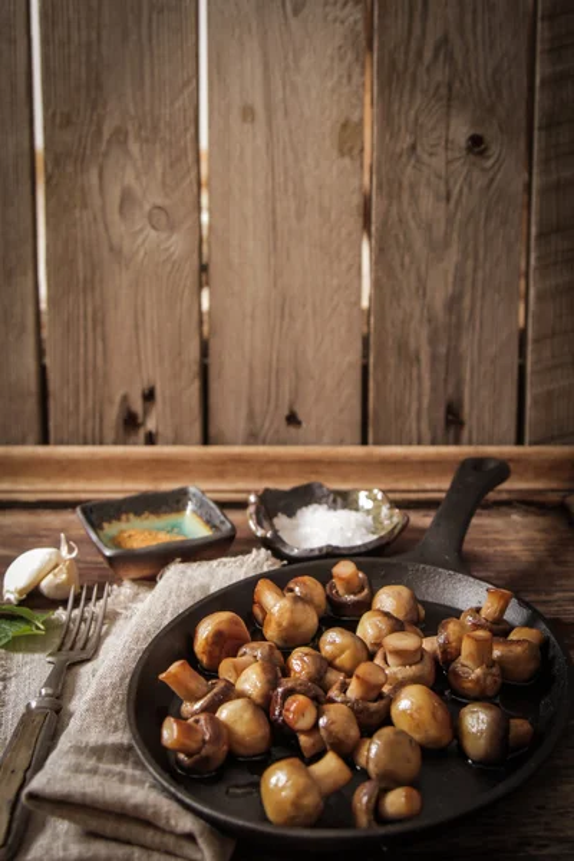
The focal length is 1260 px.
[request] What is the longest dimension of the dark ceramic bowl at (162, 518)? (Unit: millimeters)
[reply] 100
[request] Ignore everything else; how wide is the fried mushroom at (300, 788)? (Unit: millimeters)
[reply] 31
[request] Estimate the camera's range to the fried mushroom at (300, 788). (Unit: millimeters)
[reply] 568
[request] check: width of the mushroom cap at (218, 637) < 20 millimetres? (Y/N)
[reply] N
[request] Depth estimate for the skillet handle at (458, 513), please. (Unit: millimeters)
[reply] 824
